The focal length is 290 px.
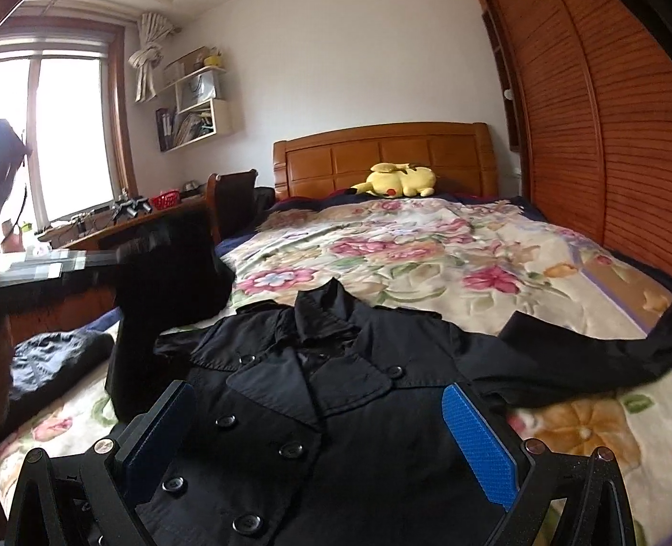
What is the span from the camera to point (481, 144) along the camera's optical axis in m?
1.636

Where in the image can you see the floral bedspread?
[417, 261]

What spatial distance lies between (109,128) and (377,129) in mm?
1779

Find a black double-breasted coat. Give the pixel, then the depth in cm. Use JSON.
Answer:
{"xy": [321, 423], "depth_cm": 23.5}

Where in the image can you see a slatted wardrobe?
(607, 141)

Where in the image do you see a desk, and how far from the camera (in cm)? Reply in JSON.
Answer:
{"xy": [99, 236], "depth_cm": 100.9}

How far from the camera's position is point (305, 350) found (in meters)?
0.354

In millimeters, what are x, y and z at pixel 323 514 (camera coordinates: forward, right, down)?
(148, -6, 156)

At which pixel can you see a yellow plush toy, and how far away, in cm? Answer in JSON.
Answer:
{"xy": [398, 180], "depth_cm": 162.4}

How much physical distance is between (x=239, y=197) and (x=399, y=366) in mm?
1355

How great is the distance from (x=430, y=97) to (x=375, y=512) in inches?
81.81

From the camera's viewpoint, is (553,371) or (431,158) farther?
(431,158)

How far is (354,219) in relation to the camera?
1.412m

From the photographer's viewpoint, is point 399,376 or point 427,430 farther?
point 399,376

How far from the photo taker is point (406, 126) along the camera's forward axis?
173.1cm

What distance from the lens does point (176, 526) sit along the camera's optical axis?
128 mm

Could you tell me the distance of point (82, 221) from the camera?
1.166m

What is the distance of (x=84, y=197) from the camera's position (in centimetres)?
127.8

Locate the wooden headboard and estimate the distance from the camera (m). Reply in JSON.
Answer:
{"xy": [383, 156], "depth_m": 1.799}

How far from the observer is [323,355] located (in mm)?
338

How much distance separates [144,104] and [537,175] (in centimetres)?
247.8

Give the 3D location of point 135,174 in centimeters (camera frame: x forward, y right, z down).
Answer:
(158.9, -130.5, -69.2)

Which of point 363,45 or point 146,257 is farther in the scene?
point 363,45
